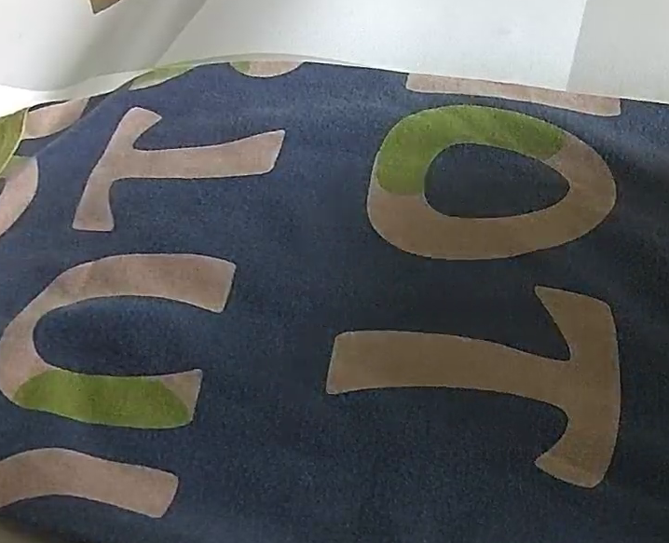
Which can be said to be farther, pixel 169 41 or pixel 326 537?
pixel 169 41

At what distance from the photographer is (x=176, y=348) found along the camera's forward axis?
0.180 m

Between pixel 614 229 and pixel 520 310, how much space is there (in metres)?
0.041

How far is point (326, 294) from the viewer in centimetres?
18.5

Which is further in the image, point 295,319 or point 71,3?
point 71,3

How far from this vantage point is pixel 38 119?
0.268 m

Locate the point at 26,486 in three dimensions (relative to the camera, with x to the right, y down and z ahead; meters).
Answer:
(-0.080, 0.050, 0.159)

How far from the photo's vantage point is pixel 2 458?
16.5 cm

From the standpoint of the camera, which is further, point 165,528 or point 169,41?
point 169,41

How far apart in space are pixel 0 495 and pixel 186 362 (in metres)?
0.061

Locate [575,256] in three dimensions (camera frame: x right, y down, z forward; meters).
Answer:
(0.066, -0.005, 0.184)

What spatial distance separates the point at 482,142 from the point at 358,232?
0.168ft

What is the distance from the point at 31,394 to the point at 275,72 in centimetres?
13.6

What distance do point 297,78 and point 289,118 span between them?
0.073 feet

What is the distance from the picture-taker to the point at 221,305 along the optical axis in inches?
7.34

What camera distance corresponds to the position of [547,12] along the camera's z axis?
260mm

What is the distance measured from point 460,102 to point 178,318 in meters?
0.113

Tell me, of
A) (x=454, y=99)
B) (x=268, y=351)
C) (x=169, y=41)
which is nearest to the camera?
(x=268, y=351)

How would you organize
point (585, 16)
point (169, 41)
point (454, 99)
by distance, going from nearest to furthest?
point (454, 99)
point (585, 16)
point (169, 41)

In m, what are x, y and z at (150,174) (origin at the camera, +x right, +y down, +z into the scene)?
(-0.061, -0.033, 0.224)

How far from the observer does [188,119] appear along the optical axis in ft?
0.775

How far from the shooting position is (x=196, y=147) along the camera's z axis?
0.227 meters

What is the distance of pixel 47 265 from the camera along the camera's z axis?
21.0 centimetres
